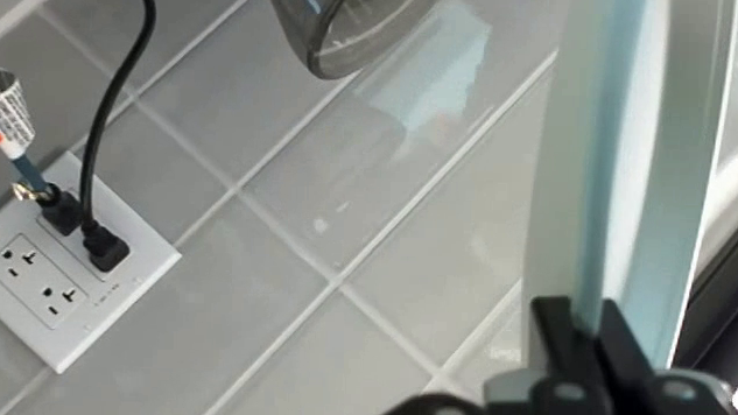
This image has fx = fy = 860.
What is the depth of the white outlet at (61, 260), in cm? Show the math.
Physical size ≈ 11.6 cm
Edges: (2, 321), (120, 200)
Apparent size = √((120 - 2)² + (321 - 200)²) = 169 px
Depth = focal length · physical size / apparent size = 860 · 11.6 / 169 = 59.0 cm
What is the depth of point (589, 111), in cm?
15.6
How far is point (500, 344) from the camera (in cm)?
64.7
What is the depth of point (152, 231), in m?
0.62
